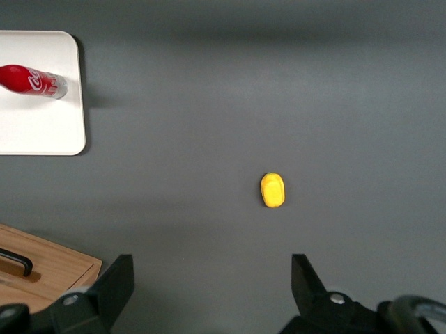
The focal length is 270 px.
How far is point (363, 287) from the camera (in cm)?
67.4
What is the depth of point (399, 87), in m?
0.588
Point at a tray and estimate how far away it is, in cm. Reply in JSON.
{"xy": [41, 128], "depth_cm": 59.8}
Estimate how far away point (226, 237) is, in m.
0.648
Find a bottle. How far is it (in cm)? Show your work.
Location: (31, 80)
Edge pixels: (29, 94), (35, 69)
Span in the image = √((35 − 29)² + (94 − 69)²) = 26 px
Actual span ≈ 4.7 cm
Depth = focal length × actual span ÷ span in the image = 270 × 4.7 ÷ 26 = 48.8 cm
